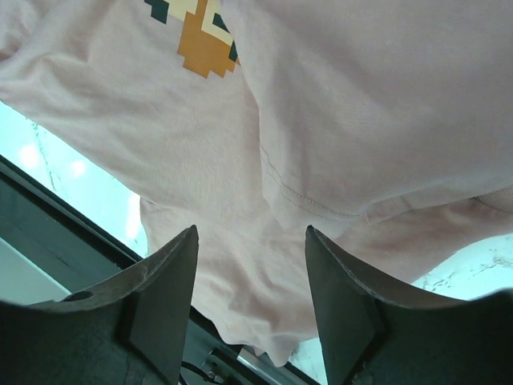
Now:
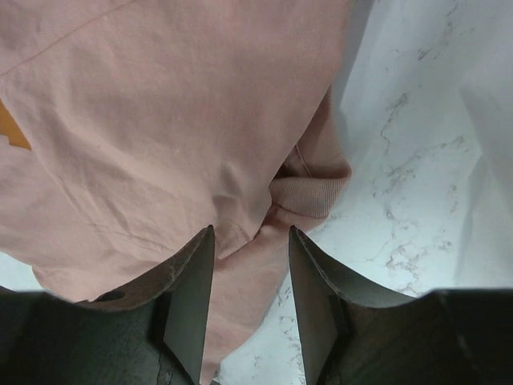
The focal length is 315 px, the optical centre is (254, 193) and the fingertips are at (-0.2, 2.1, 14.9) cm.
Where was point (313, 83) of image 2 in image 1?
out of view
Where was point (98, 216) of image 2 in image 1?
[279, 160]
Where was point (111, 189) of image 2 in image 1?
[315, 137]
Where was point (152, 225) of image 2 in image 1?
[341, 191]
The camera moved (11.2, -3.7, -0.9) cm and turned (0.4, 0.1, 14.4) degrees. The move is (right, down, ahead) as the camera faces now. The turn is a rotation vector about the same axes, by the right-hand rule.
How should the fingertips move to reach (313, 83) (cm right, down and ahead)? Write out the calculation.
Same point in image 1: out of view, so can't triangulate
Estimated depth ≈ 13.9 cm
Right of the camera = (x − centre x) × depth ÷ focal length = (313 − 254) × 13.9 ÷ 315 = 2.6 cm
Down from the camera = (y − centre y) × depth ÷ focal length = (83 − 193) × 13.9 ÷ 315 = -4.9 cm
Offset = (right, down, depth) − fingertips = (2.6, -4.9, 13.9) − (-0.2, 2.1, 14.9) = (2.8, -7.0, -1.0) cm
Is that point where the fingertips would close? no
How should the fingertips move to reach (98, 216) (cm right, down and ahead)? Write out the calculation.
Same point in image 1: (279, 160)
Lens distortion: small
With the camera's turn undone = (279, 160) rotated by (-0.4, -0.1, -14.4) degrees = (270, 157)
Shift in x = 270 − 98 = 172 px
Pixels from centre = 270 − 254 = 16 px
Depth = (focal length × move right − pixels from centre × move ahead) ÷ shift = (315 × 11.2 − 16 × (-0.9)) ÷ 172 = (3528 − (-14.4)) ÷ 172 = 3542.4 ÷ 172 = 20.6 cm
Right of the camera ≈ -10.4 cm
Down from the camera ≈ 1.5 cm
Offset = (right, down, depth) − fingertips = (-10.4, 1.5, 20.6) − (-0.2, 2.1, 14.9) = (-10.2, -0.6, 5.7) cm
Is that point where the fingertips would close? no
